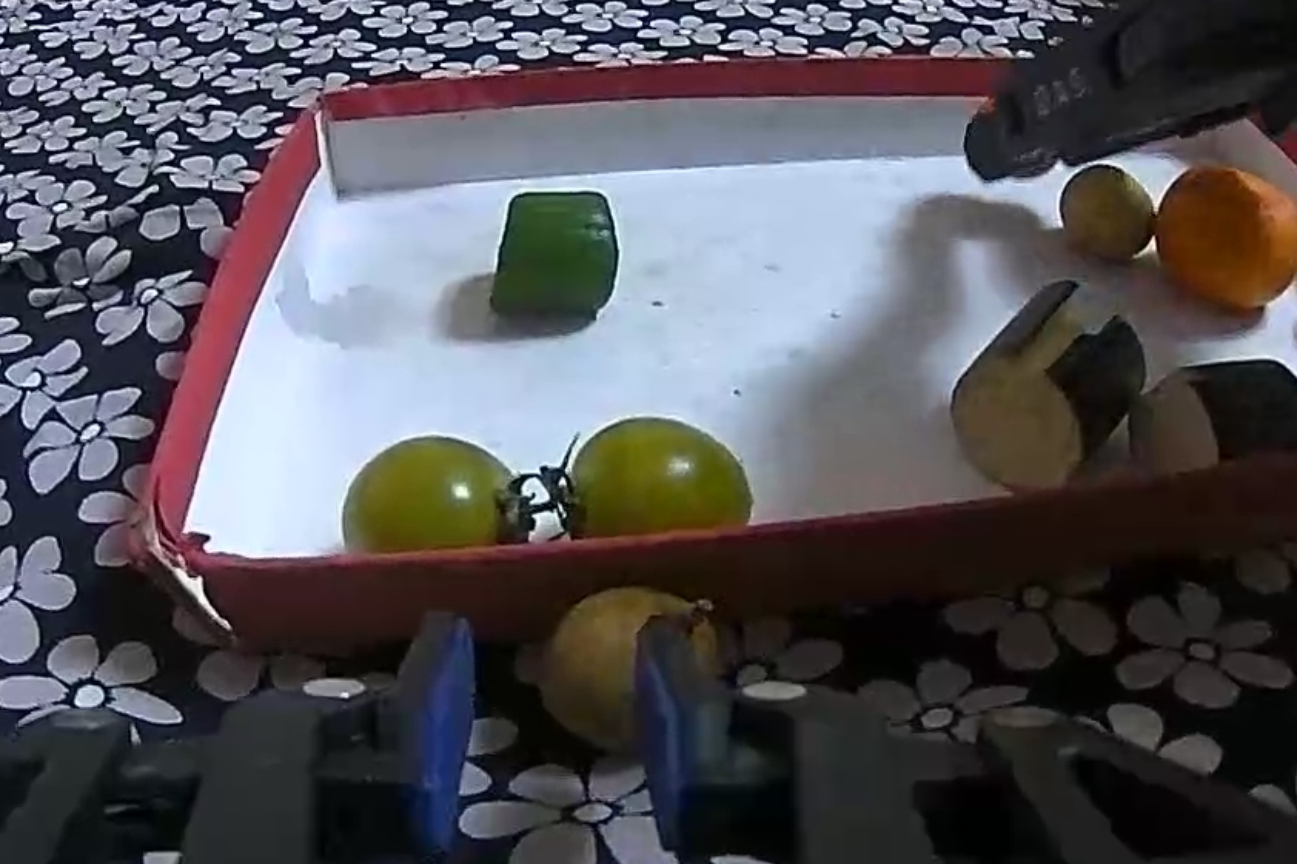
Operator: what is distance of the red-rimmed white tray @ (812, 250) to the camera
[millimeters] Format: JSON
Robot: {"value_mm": 315}
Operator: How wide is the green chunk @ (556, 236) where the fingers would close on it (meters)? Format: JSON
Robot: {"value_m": 0.029}
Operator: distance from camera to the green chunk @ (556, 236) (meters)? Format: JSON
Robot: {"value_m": 0.283}
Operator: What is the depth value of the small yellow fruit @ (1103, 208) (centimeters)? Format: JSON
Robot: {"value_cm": 29.4}
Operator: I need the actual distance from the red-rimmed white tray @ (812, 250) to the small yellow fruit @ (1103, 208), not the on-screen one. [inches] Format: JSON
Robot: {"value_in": 3.3}
